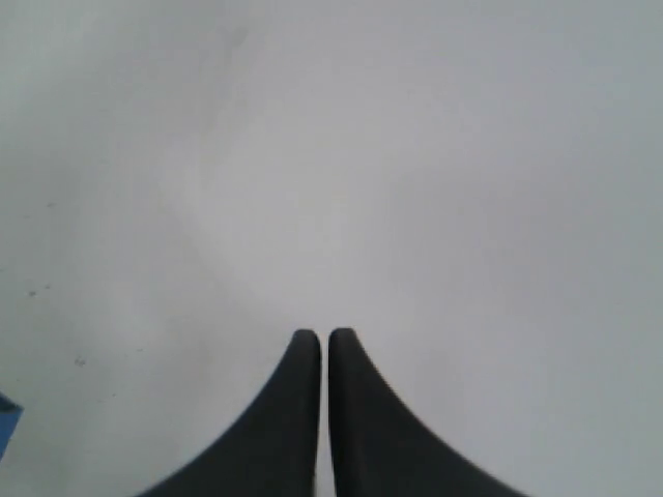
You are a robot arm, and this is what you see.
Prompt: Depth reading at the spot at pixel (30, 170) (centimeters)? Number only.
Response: 77.7

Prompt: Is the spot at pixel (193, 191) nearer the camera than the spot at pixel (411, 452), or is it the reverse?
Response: spot at pixel (411, 452)

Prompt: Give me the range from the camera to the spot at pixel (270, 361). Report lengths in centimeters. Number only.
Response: 71.0

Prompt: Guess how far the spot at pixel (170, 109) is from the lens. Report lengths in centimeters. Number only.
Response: 73.1

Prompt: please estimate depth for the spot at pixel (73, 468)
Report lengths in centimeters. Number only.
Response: 75.8

